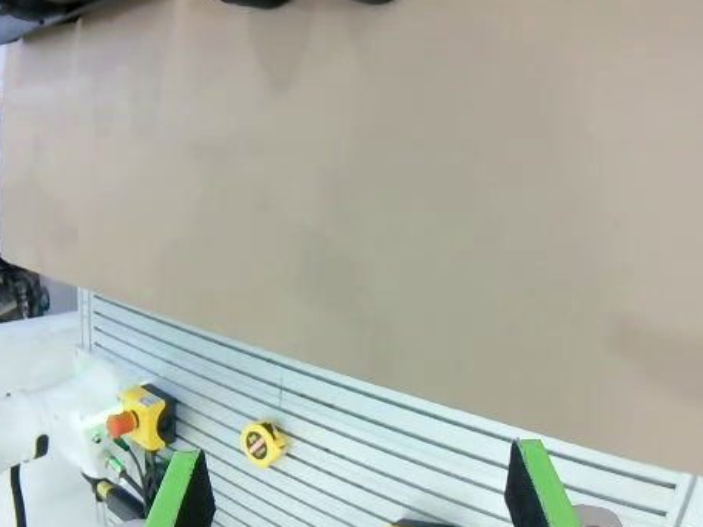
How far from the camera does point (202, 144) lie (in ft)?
1.776

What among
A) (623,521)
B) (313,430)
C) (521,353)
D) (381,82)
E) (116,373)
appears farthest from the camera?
(116,373)

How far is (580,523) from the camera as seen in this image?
9.8cm

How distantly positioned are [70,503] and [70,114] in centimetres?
174.0

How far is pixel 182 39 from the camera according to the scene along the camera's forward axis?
1.798 ft

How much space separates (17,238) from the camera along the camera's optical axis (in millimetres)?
829

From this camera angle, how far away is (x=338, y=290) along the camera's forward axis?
46.2cm

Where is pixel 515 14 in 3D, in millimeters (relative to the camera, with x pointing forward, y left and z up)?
(354, -113, 174)

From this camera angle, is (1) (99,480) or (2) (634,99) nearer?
(2) (634,99)

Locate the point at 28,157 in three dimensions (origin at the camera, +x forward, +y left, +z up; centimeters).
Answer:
(78.5, 51.4, 17.5)

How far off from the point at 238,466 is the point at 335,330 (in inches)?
16.30

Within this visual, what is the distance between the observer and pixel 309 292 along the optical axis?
1.574 ft

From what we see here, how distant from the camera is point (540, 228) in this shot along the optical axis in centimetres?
36.2

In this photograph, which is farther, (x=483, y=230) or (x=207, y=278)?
(x=207, y=278)

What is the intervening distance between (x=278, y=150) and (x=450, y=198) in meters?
0.170

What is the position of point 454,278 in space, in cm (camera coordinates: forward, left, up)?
(40.2, -7.4, -1.0)

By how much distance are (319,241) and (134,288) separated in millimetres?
287

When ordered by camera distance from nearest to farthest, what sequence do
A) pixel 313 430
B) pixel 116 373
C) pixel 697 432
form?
pixel 697 432
pixel 313 430
pixel 116 373

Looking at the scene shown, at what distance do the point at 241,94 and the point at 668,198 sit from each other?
1.231 ft

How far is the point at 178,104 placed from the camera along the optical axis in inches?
21.96

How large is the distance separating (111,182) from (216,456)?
43.1 centimetres

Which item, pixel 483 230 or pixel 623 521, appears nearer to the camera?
pixel 483 230

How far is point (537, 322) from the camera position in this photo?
1.211ft
